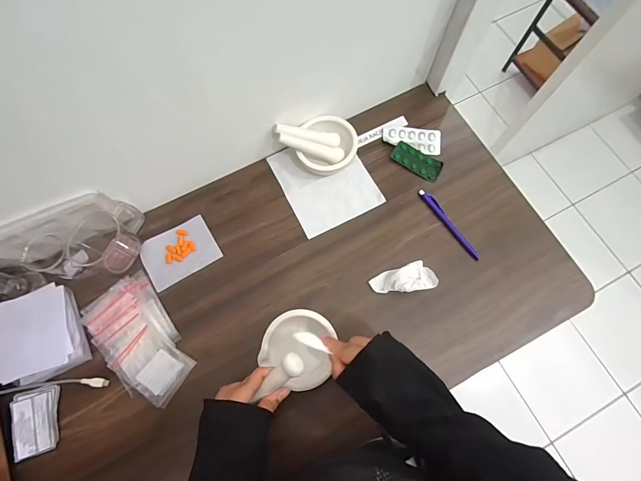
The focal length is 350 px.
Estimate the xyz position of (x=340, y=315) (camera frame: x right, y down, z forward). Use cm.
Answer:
(2.9, 11.1, 51.3)

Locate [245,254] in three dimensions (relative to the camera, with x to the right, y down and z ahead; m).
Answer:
(-0.116, 0.022, 0.542)

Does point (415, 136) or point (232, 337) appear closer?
point (232, 337)

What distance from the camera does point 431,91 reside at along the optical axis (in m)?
0.621

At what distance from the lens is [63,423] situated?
1.531 feet

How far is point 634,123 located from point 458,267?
4.954ft

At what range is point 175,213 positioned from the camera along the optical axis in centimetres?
56.4

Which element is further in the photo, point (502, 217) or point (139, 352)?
point (502, 217)

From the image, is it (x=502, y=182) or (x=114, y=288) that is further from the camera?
(x=502, y=182)

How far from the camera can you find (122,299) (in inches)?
19.73

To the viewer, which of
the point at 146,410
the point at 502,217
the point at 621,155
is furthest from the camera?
the point at 621,155

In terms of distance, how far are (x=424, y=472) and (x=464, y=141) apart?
1.603 ft

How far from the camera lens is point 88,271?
53.2cm

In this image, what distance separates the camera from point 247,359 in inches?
19.82

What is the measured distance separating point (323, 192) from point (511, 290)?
322 millimetres

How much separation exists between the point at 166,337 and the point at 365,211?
353mm

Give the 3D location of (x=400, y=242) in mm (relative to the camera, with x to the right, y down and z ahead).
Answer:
(125, 3, 538)

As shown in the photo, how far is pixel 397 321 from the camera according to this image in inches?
19.77

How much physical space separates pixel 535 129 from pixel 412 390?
4.808 feet

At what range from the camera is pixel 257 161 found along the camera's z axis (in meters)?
0.593

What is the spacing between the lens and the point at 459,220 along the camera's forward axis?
0.549 meters

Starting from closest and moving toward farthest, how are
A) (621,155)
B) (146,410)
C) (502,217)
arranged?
(146,410) < (502,217) < (621,155)

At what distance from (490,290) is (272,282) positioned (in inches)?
12.85
